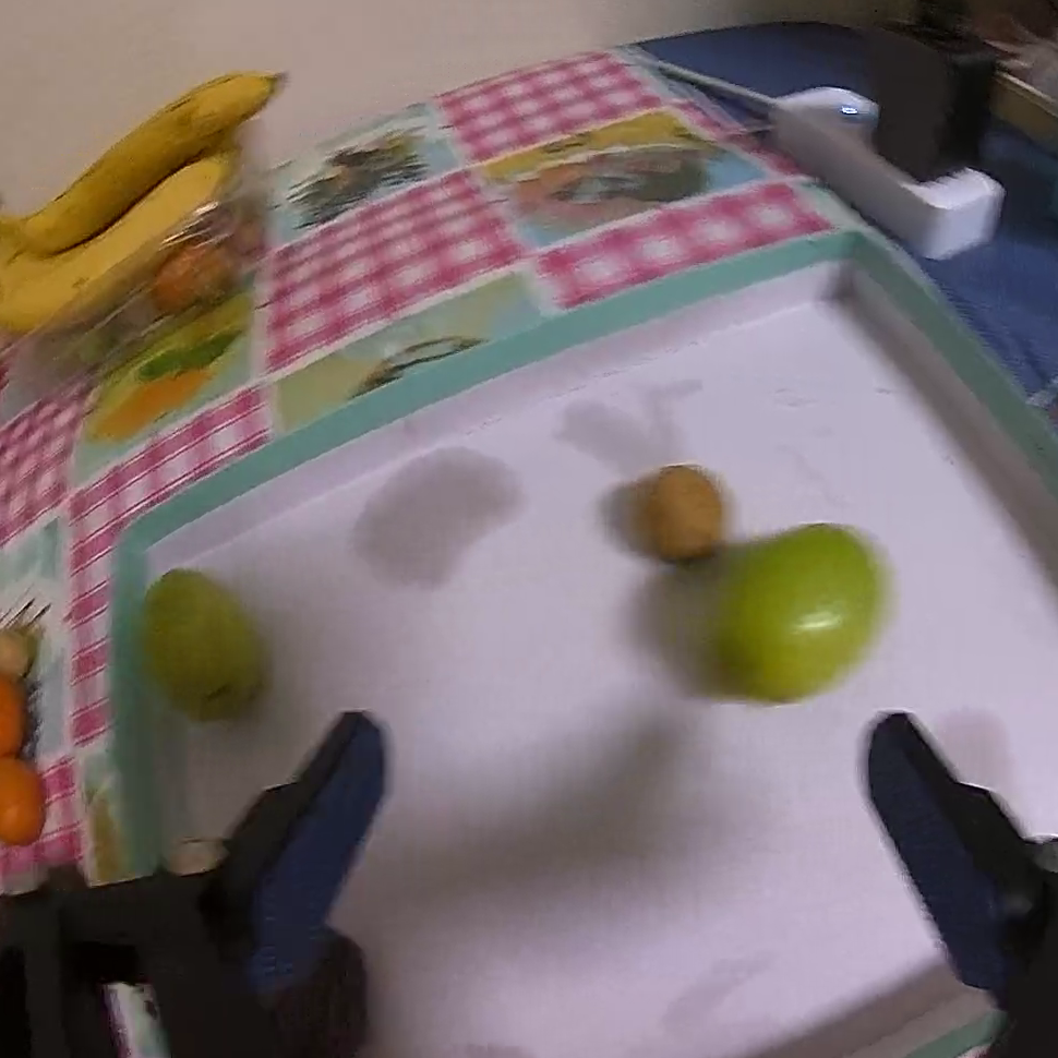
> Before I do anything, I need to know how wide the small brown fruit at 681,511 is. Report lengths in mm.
24 millimeters
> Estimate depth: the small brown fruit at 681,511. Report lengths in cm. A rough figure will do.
18 centimeters
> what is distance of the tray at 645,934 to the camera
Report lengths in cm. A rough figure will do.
15 centimeters
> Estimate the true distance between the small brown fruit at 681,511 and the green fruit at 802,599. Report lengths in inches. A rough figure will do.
2 inches
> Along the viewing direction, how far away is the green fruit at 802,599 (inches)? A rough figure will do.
6 inches
